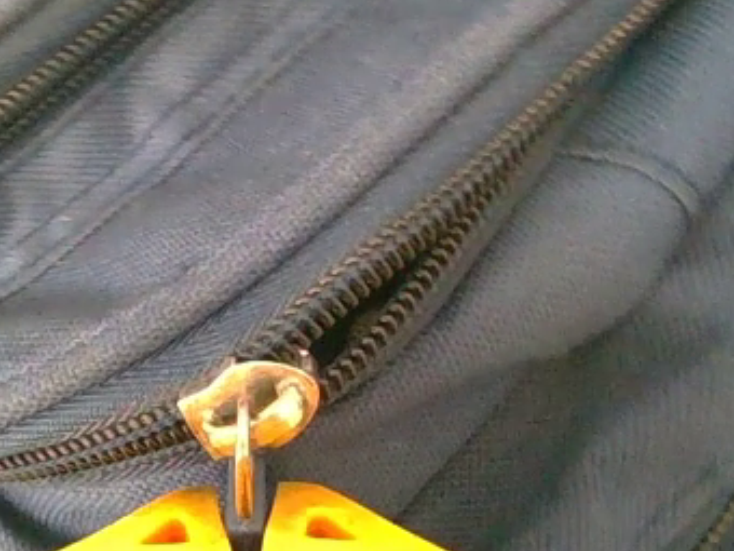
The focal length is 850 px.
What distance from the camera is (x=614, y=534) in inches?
5.10

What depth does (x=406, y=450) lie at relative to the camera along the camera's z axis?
0.117 m

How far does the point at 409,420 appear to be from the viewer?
0.378ft

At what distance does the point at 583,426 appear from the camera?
0.431 ft

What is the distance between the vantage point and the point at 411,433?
11.6 cm

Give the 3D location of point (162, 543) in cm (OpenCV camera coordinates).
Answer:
(-1.9, 2.5, 8.0)

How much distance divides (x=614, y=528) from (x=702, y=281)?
3.8 cm

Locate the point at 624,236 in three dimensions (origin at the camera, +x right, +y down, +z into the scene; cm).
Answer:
(3.3, -0.5, 11.7)

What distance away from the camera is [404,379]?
11.2 cm

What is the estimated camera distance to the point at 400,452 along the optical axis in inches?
4.59

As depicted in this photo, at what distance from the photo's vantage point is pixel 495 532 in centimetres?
12.6

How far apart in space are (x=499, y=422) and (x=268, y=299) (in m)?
0.044

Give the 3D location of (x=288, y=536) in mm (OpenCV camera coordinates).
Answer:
(-7, 24, 80)

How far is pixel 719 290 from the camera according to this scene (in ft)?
0.440
